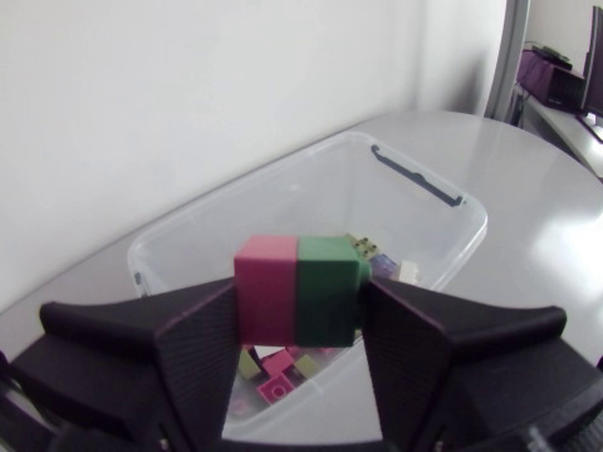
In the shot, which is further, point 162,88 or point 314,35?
point 314,35

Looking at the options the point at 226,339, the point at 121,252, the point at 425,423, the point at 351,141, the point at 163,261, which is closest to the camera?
the point at 425,423

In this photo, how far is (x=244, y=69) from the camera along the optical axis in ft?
1.420

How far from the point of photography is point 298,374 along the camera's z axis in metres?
0.278

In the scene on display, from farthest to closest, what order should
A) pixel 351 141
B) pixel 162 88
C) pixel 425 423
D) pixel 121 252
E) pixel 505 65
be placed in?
pixel 505 65
pixel 121 252
pixel 162 88
pixel 351 141
pixel 425 423

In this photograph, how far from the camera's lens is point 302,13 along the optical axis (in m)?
0.416

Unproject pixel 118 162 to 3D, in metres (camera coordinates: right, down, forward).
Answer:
(-0.302, -0.099, 0.392)

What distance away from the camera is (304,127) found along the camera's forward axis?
60.2 centimetres

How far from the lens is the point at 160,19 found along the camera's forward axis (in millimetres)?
292

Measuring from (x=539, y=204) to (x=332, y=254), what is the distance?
2.023 ft

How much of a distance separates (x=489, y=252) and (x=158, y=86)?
59.1 centimetres

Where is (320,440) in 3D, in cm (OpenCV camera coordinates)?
(2.1, 23.7, 24.8)

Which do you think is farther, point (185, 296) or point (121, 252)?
point (121, 252)

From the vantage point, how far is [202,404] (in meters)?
0.059

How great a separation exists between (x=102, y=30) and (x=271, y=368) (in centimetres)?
48.3

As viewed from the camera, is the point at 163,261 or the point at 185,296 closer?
the point at 185,296

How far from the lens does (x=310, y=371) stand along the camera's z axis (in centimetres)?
27.7

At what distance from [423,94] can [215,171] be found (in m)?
0.723

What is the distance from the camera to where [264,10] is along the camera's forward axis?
1.237ft

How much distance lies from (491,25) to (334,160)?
4.236 feet

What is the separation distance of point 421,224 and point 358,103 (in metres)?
0.470

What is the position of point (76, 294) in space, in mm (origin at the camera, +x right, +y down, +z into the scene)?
(-396, 130, 377)

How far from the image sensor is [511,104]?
106.8 centimetres
